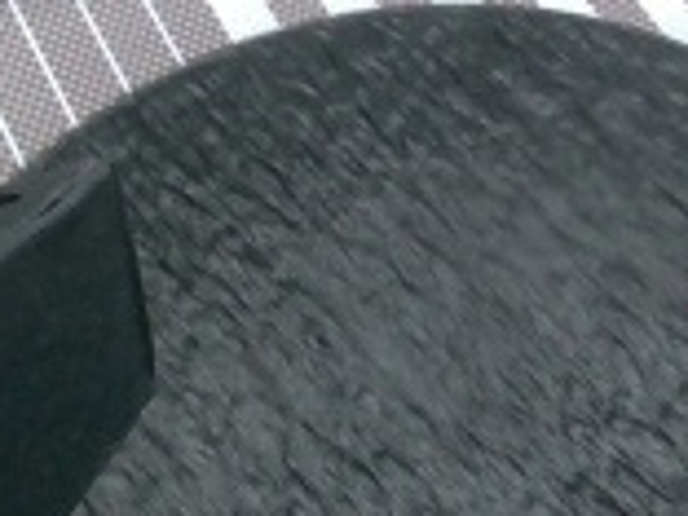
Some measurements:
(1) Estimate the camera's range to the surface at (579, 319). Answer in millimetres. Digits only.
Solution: 171
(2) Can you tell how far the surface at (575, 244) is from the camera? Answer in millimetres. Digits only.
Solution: 177
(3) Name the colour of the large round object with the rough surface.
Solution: Dark grey, nearly black
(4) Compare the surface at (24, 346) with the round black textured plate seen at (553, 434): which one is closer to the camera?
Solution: surface at (24, 346)
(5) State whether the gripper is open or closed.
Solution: Can't tell from this view
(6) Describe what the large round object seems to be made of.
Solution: It seems to be made of slate or a similar stone-like material.
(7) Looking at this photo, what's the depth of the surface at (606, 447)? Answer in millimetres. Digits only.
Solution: 161
